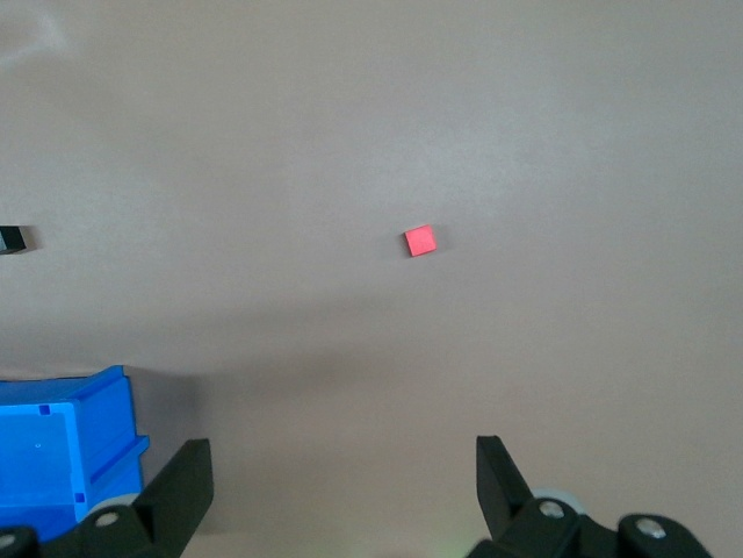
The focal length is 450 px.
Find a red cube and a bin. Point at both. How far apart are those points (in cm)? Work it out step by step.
Red cube: at (420, 241), depth ≈ 62.4 cm
Bin: at (58, 448), depth ≈ 68.6 cm
Offset across the image ≈ 63.3 cm
Depth offset = 68.6 - 62.4 = 6.2 cm
Straight-line distance = √(offset across the image² + depth offset²) = √(63.3² + 6.2²) = 63.6 cm
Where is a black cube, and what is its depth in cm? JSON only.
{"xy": [12, 240], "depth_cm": 65.8}
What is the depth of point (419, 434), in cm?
68.8
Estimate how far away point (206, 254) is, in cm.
66.9
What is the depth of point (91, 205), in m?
0.667
